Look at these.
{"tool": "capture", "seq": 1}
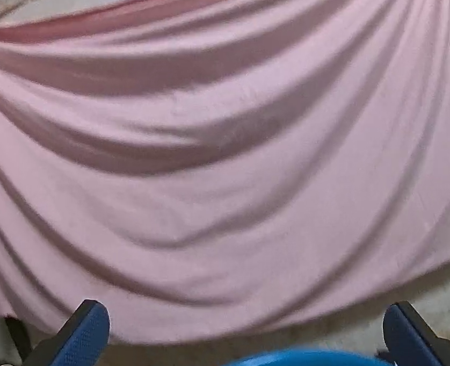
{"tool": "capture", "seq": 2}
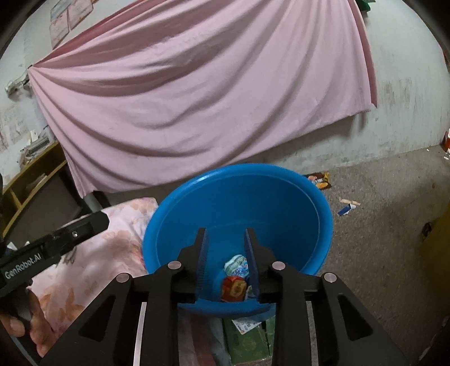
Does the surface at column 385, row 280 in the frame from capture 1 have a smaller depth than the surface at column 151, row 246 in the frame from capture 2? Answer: No.
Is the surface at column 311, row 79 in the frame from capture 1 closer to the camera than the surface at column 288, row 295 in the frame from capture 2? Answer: No.
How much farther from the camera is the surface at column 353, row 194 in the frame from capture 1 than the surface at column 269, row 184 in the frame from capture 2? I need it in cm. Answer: 46.2
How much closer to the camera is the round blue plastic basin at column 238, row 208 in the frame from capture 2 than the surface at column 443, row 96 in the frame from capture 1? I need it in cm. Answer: 35.5
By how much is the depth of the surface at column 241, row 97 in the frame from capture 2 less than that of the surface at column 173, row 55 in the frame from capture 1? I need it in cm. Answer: 14.6
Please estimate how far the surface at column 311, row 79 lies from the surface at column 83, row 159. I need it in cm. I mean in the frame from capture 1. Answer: 64.0
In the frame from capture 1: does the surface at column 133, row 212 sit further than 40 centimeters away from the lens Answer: Yes.
